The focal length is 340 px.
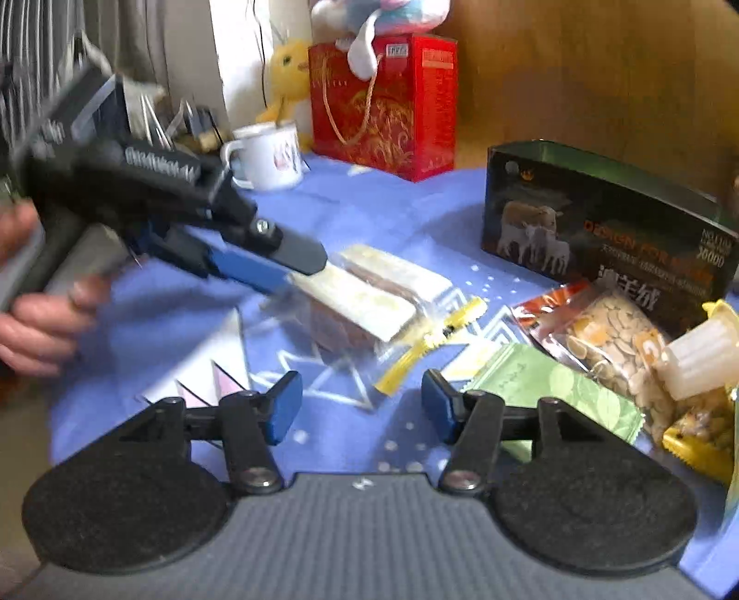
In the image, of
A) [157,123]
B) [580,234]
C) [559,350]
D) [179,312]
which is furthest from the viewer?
[157,123]

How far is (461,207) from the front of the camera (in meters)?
0.331

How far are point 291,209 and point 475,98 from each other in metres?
0.321

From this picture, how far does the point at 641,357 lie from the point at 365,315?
0.507 ft

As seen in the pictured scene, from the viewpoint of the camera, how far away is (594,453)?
0.054 meters

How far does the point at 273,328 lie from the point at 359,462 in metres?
0.105

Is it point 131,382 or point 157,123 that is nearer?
point 131,382

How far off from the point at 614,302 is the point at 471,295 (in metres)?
0.098

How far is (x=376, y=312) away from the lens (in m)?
0.165

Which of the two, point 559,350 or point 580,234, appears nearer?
point 559,350

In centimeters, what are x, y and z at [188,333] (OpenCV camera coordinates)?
(-11.6, 2.6, 21.4)

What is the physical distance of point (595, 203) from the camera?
0.625ft

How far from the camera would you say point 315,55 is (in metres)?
0.440

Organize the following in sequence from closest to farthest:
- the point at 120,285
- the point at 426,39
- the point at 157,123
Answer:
the point at 120,285 < the point at 426,39 < the point at 157,123

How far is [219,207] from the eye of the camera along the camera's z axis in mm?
138

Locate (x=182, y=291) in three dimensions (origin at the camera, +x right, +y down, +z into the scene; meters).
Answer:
(-0.145, -0.004, 0.257)

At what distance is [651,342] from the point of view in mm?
142

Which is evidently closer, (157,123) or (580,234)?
(580,234)

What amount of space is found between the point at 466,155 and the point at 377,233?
11.34 inches

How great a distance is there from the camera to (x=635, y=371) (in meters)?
0.134

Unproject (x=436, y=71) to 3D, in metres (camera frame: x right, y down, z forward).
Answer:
(0.099, -0.289, 0.367)

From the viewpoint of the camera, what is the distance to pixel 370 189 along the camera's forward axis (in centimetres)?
39.1

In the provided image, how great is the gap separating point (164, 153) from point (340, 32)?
15.99 inches
